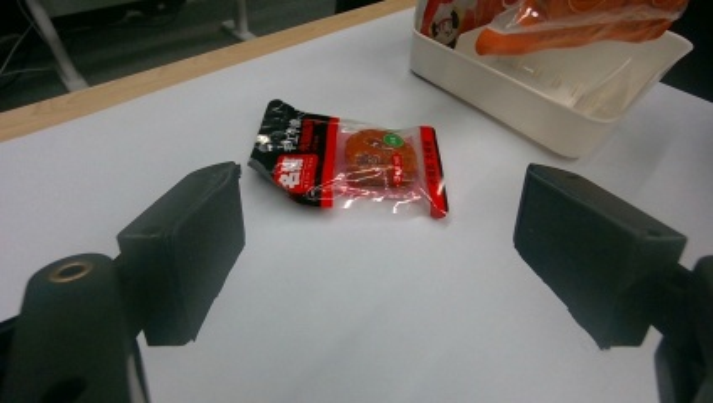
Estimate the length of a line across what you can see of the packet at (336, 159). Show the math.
Real size ≈ 15.6 cm
Edge pixels: (254, 145), (443, 179)
Size in the image = √((443 − 254)² + (179 − 145)²) = 192 px
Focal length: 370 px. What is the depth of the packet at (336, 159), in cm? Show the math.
Depth = focal length × real size / size in the image = 370 × 15.6 / 192 = 30.1 cm
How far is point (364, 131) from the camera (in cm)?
31.4
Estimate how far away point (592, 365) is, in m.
0.218
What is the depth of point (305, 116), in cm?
33.6
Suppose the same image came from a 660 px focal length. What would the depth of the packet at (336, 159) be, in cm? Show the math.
Depth = focal length × real size / size in the image = 660 × 15.6 / 192 = 53.6 cm
